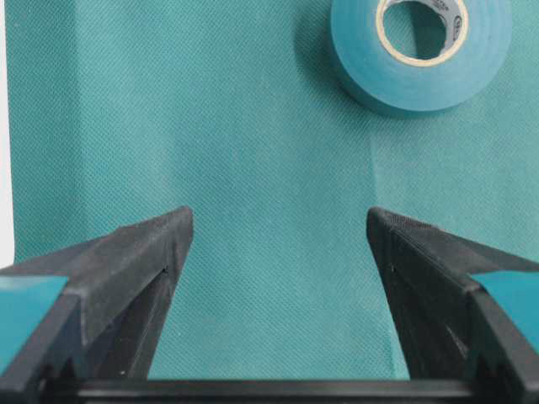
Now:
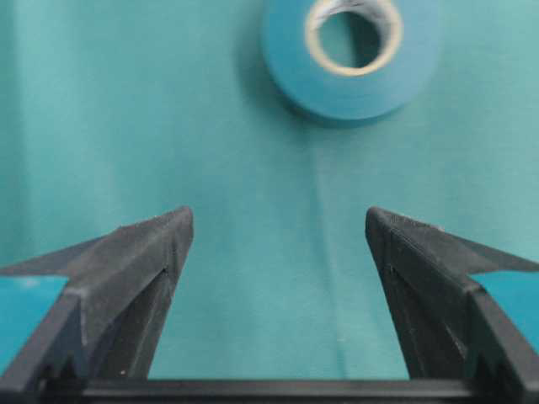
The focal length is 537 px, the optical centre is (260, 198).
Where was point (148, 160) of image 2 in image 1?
[203, 138]
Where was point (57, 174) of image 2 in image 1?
[113, 146]
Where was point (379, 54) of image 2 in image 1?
[444, 46]
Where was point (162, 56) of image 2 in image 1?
[224, 36]
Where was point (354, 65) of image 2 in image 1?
[417, 56]
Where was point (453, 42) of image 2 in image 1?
[521, 39]
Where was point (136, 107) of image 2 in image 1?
[194, 85]
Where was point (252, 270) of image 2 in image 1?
[299, 255]
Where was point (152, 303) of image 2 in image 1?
on the gripper
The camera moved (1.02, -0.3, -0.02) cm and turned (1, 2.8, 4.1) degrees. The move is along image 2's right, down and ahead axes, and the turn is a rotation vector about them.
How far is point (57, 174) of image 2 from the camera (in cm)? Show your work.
Same point in image 1: (113, 146)
Lens distortion: small
Without the rotation = (113, 146) rotated by (-1, -2.8, -4.1) degrees = (82, 166)
Parallax in x = 82 - 57 = 25 px
Pixels from centre = 82 - 260 = -178 px
Depth = (focal length × move right - pixels from centre × move ahead) / parallax = (537 × 1.02 - (-178) × (-0.02)) / 25 = (547.74 - 3.56) / 25 = 544.18 / 25 = 21.8 cm
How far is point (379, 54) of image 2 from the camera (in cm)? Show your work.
Same point in image 1: (444, 46)
Lens distortion: small
Without the rotation = (444, 46) rotated by (-1, -2.8, -4.1) degrees = (404, 47)
Parallax in x = 404 - 379 = 25 px
Pixels from centre = 404 - 260 = 144 px
Depth = (focal length × move right - pixels from centre × move ahead) / parallax = (537 × 1.02 - 144 × (-0.02)) / 25 = (547.74 - (-2.88)) / 25 = 550.62 / 25 = 22.0 cm
